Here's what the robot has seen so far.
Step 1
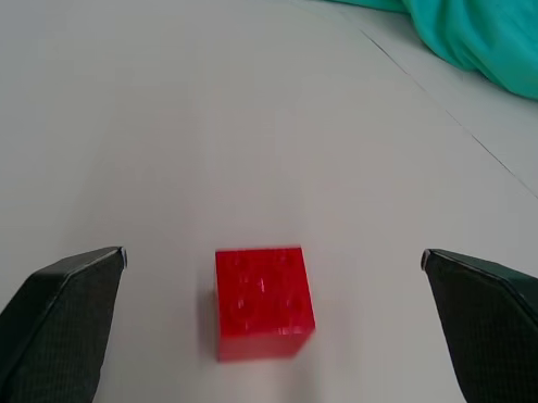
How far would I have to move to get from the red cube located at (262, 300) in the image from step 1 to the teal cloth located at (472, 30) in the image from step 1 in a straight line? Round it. 26cm
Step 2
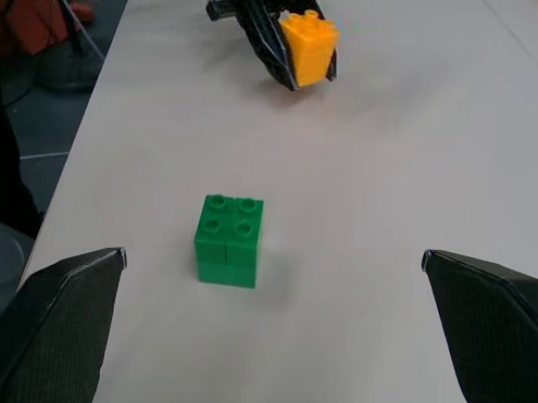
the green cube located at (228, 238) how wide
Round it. 3cm
